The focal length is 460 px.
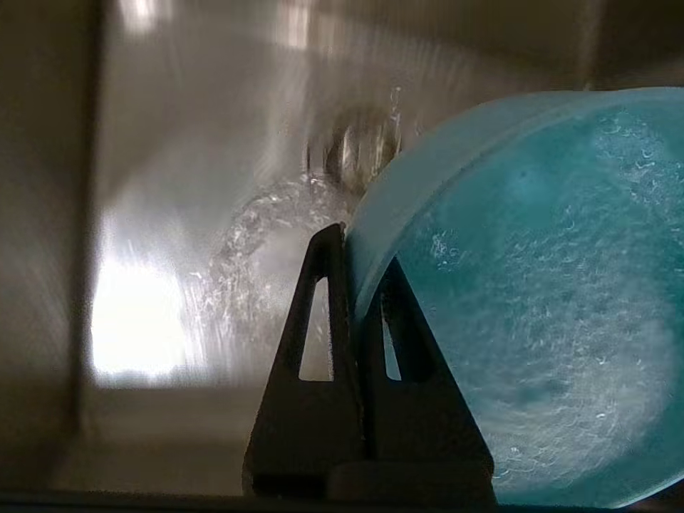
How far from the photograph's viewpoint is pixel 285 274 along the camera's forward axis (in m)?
0.421

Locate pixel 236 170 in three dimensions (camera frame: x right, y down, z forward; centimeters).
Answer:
(-9.2, -7.4, 39.7)

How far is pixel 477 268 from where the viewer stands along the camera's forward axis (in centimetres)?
16.2

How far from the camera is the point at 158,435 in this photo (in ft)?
1.259

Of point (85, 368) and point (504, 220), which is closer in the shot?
point (504, 220)

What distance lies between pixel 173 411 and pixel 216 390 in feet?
0.134

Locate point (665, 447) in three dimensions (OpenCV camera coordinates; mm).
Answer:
(102, 61, 155)

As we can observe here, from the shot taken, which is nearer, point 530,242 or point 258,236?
point 530,242

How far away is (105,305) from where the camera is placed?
0.369m

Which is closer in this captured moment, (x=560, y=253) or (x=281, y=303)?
(x=560, y=253)

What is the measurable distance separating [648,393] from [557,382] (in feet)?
0.091

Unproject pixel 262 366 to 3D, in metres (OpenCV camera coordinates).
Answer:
(-0.073, 0.101, 0.417)

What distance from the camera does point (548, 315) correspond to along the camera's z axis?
0.165m

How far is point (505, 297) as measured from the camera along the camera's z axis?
16.5cm

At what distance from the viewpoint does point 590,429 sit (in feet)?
0.534

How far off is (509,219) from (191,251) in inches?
11.69

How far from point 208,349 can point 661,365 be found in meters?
0.330

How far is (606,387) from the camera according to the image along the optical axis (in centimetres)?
16.3

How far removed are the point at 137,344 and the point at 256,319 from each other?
10.3 centimetres

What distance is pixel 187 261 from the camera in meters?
0.389
